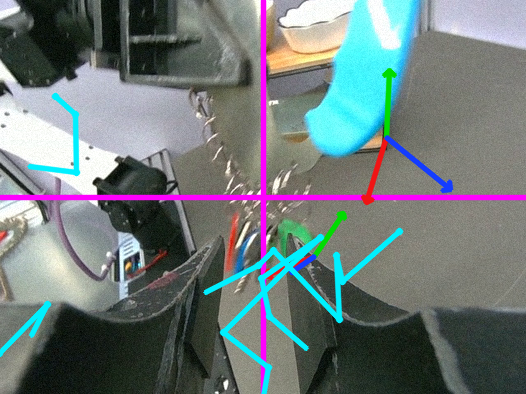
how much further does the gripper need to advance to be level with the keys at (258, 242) 0.4 inches
